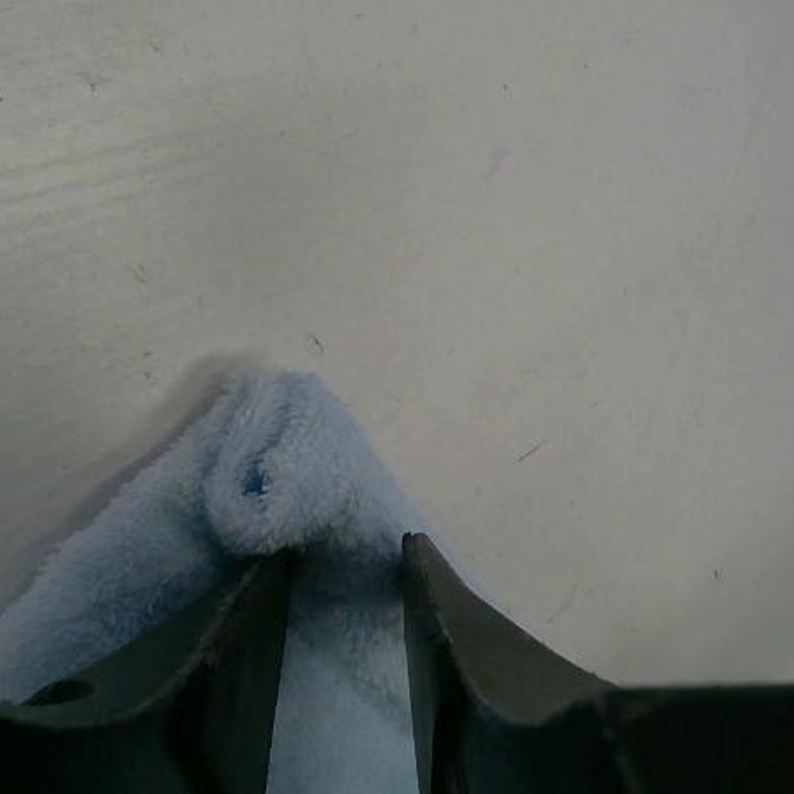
The blue towel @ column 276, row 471 lies roughly 2.3 centimetres from the fingertips.
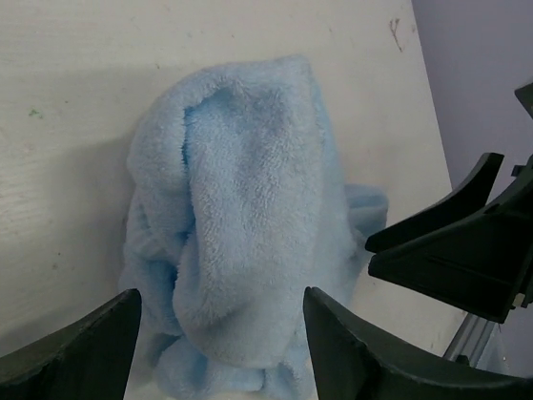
The blue towel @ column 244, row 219 lies roughly 3.1 centimetres from the fingertips.
